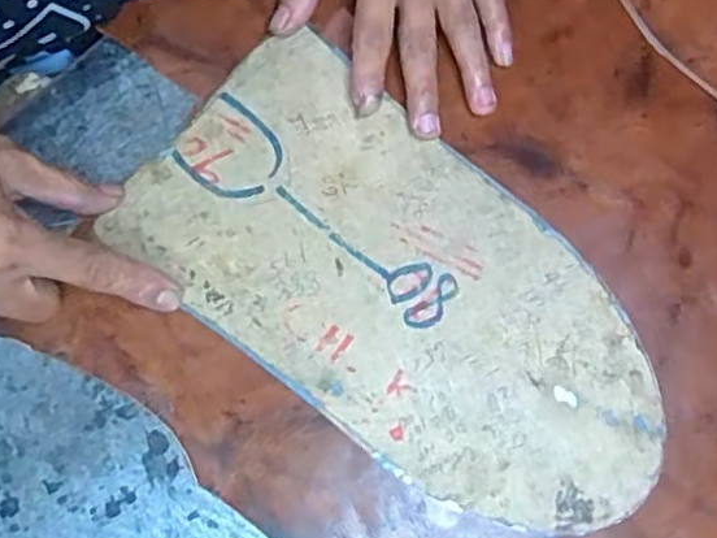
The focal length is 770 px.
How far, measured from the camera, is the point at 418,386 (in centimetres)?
38.7

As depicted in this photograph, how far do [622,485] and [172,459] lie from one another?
22.4 cm

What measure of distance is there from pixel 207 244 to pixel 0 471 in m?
0.148

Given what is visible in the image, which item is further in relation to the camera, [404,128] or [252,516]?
[404,128]

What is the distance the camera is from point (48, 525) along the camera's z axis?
370 millimetres

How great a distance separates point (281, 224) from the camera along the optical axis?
1.334ft

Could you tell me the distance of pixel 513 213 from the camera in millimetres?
409

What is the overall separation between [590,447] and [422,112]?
7.64 inches

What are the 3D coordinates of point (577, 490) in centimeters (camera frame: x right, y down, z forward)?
(10.9, 11.0, 37.4)

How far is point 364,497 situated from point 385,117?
0.200m

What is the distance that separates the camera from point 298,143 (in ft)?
1.367

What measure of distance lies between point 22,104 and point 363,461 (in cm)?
26.3

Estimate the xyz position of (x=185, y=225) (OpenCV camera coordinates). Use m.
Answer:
(-0.091, -0.023, 0.406)

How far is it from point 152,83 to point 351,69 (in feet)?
0.355

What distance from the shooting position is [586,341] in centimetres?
39.2

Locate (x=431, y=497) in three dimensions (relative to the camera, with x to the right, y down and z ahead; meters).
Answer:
(0.036, 0.113, 0.375)

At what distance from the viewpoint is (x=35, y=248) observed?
0.337 metres

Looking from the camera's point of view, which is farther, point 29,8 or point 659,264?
point 659,264

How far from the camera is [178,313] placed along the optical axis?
39.4 cm

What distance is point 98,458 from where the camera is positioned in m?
0.379

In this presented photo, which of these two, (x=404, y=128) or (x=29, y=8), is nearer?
(x=29, y=8)
